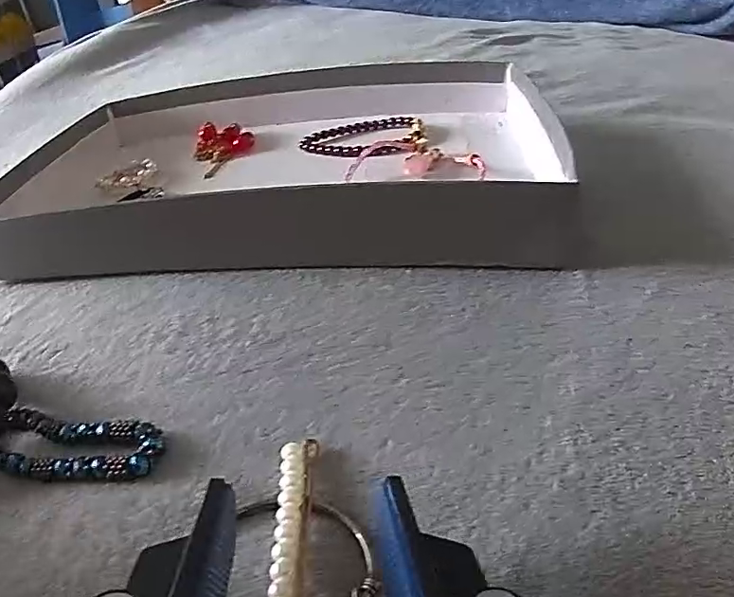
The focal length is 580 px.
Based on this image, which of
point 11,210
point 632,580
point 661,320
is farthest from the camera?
point 11,210

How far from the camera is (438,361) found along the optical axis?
0.189 meters

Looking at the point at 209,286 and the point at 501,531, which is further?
the point at 209,286

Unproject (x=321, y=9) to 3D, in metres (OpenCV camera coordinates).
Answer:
(-0.064, -0.490, 0.898)

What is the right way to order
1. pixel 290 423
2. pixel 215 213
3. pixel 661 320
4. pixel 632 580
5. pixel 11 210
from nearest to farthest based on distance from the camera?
pixel 632 580 < pixel 290 423 < pixel 661 320 < pixel 215 213 < pixel 11 210

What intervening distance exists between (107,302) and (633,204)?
9.90 inches

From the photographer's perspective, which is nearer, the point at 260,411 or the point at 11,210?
the point at 260,411

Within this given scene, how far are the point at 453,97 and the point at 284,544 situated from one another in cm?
31.7

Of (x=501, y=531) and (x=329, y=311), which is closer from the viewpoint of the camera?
(x=501, y=531)

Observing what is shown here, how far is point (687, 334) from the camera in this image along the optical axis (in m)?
0.188

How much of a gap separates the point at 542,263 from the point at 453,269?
3.6cm

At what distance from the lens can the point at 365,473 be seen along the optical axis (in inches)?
6.08

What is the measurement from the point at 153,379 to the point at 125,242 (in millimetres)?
75

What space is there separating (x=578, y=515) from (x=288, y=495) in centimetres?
7.6

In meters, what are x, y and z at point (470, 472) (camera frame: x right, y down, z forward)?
(0.029, 0.046, 0.151)

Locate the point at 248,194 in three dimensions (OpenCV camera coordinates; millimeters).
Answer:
(-44, -40, 216)

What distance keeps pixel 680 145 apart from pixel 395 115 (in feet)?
0.630

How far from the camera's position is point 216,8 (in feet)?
3.058

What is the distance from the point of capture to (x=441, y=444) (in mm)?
160

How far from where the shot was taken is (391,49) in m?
0.554

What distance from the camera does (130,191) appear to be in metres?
0.326

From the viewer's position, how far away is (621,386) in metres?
0.171

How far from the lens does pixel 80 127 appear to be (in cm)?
36.2
